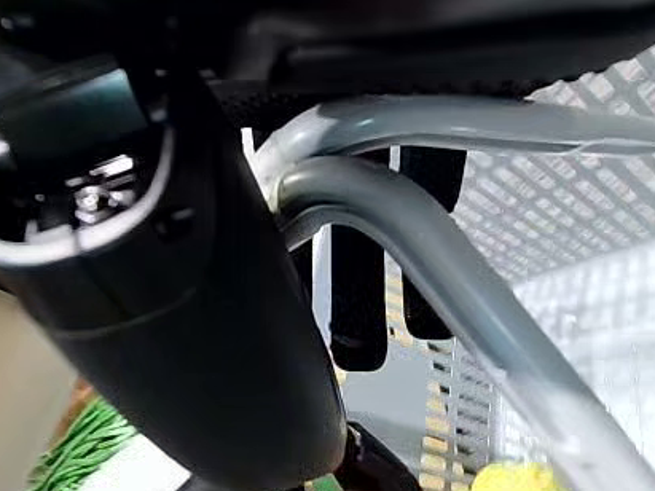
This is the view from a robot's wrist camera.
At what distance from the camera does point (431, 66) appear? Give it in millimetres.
57 mm
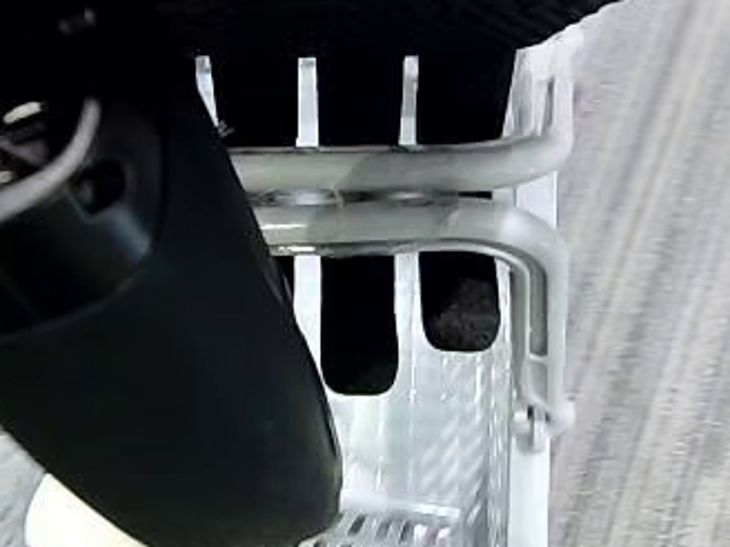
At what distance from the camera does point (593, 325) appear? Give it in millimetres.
678 mm
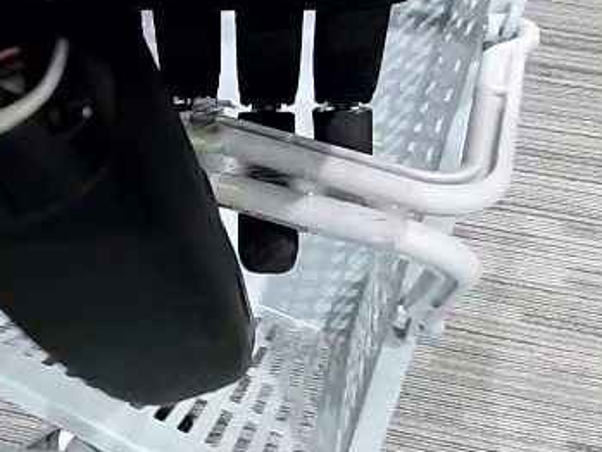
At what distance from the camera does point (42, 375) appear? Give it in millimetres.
274 mm
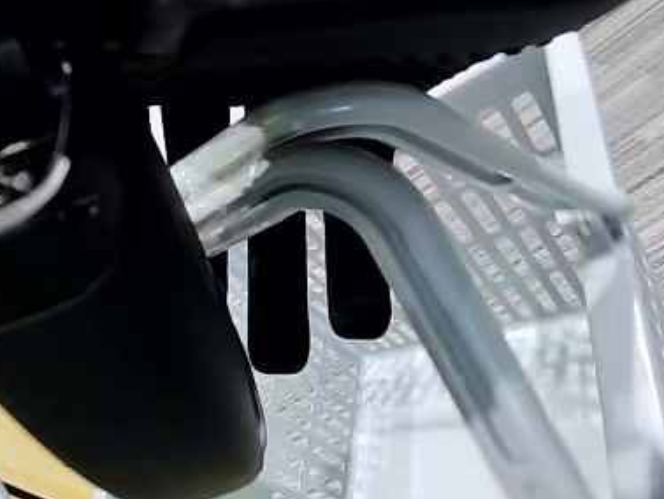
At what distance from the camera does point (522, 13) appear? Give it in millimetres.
58 mm
